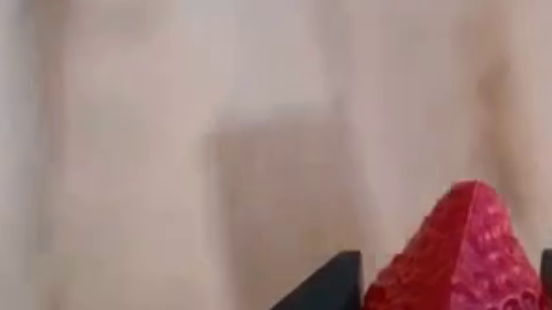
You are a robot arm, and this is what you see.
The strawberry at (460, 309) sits 0.081 meters from the camera.
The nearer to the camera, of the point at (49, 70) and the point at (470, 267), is the point at (470, 267).
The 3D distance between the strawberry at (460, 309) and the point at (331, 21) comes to 0.119 meters.
